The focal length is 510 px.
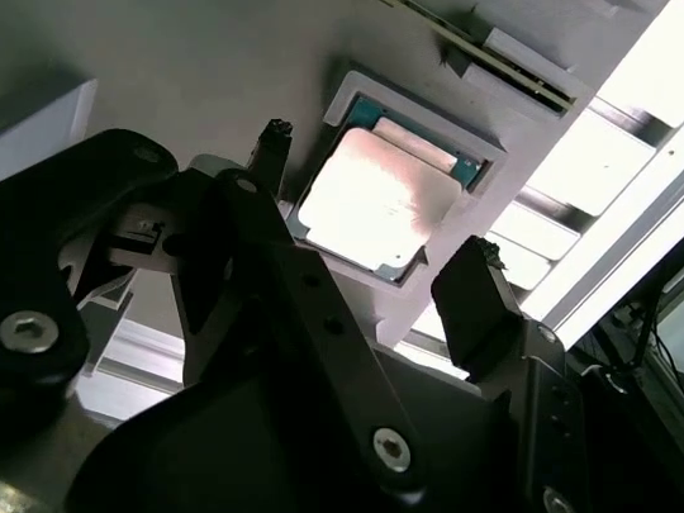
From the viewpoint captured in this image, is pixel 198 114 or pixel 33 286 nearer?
pixel 33 286

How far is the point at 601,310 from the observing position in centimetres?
21.8

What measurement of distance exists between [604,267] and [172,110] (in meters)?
0.176

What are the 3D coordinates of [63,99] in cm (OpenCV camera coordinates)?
(-8.0, -4.5, 14.2)

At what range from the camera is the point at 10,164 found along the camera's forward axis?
0.125 m

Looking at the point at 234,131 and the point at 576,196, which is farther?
the point at 576,196

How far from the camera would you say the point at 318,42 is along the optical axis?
148mm

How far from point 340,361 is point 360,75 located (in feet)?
0.316

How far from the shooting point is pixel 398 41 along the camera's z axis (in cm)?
14.8

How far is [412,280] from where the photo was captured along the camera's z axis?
18.2 centimetres

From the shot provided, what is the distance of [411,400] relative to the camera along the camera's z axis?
8.1cm

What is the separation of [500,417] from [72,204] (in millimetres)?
81

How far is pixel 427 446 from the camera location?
74 millimetres

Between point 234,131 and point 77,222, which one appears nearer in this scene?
point 77,222

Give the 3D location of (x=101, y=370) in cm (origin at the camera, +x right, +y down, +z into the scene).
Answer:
(-11.3, 5.4, 23.6)

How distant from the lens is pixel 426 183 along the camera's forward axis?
0.158m

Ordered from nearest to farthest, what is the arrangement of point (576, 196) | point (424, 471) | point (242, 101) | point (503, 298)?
1. point (424, 471)
2. point (503, 298)
3. point (242, 101)
4. point (576, 196)

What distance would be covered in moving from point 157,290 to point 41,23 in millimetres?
101

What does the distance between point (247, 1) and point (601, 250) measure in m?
0.160

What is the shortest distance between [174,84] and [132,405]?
0.166 meters

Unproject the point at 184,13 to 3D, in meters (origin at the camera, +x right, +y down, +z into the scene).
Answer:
(-0.046, -0.071, 0.143)

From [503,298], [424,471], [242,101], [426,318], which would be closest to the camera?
[424,471]

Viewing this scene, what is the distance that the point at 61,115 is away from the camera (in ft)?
0.478
